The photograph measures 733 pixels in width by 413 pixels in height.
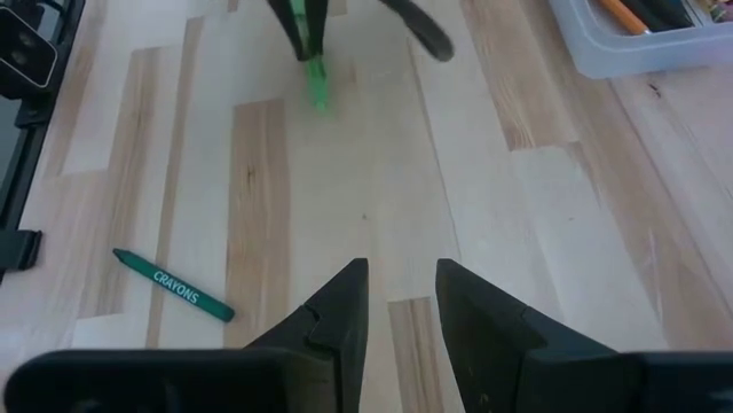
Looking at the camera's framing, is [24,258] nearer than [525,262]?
No

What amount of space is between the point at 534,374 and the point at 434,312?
0.141m

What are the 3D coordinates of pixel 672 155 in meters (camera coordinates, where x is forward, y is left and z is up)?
(0.217, -0.180, 0.032)

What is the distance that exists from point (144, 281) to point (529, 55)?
0.288 meters

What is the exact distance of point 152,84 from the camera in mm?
281

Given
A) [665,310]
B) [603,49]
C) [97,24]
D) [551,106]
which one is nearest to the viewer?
[665,310]

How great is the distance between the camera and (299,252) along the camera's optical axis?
214 millimetres

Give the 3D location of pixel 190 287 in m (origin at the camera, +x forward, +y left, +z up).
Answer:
(0.209, 0.100, -0.043)

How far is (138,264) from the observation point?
21.8 centimetres

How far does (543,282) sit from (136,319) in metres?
0.224

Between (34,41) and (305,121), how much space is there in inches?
8.41

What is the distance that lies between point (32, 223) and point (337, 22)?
0.832 feet

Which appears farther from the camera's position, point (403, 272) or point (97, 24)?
point (97, 24)

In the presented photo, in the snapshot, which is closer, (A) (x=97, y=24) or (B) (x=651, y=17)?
(B) (x=651, y=17)

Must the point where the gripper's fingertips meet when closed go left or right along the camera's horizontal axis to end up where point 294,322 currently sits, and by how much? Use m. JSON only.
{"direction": "left", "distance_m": 0.024}

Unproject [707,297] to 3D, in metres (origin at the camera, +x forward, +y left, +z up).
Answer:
(0.184, -0.170, -0.043)

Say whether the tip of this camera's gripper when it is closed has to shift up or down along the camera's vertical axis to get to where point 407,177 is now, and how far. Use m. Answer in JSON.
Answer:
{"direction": "up", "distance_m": 0.039}

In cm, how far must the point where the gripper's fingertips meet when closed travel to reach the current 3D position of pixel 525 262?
11.7

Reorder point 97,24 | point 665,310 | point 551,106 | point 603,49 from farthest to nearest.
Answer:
point 97,24, point 551,106, point 603,49, point 665,310

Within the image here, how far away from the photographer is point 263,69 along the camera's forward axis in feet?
0.905

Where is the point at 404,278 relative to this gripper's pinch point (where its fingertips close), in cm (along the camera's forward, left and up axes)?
(9.4, -1.0, -1.8)

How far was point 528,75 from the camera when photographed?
0.823 feet

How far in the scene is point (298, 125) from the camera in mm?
252

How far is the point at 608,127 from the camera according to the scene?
228 mm

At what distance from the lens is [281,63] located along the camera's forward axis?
0.277 meters

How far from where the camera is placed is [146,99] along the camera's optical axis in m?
0.275

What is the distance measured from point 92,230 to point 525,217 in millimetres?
265
